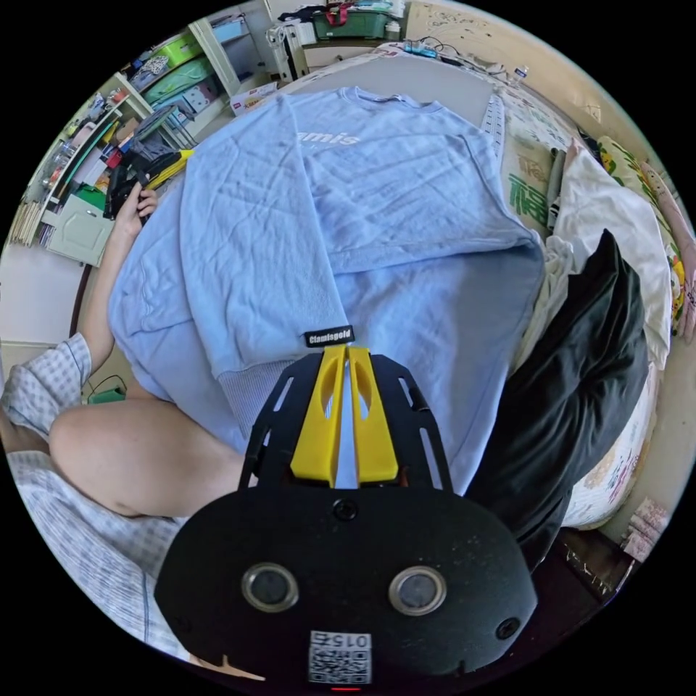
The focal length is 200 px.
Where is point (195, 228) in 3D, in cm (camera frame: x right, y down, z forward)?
(-25.1, -20.6, 23.7)

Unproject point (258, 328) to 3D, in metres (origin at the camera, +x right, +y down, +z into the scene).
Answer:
(-0.113, -0.034, 0.236)

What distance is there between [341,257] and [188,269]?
0.767 feet

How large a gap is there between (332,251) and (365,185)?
0.131 metres

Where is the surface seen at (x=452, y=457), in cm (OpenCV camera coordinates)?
(11.5, 11.4, 20.0)

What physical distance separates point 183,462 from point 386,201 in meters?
0.466

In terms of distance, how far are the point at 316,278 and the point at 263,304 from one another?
7.3 centimetres

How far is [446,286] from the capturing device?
232 mm

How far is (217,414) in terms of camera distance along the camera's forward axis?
0.243 m

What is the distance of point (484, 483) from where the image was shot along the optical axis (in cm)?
18.6

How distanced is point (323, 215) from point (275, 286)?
0.387 feet

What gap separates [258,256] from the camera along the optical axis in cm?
23.7

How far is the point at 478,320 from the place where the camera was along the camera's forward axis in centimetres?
22.6

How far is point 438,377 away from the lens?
22.8cm

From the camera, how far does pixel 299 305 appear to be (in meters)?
0.234

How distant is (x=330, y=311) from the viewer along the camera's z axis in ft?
0.756

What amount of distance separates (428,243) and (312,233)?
5.84 inches

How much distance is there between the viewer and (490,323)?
0.221 m
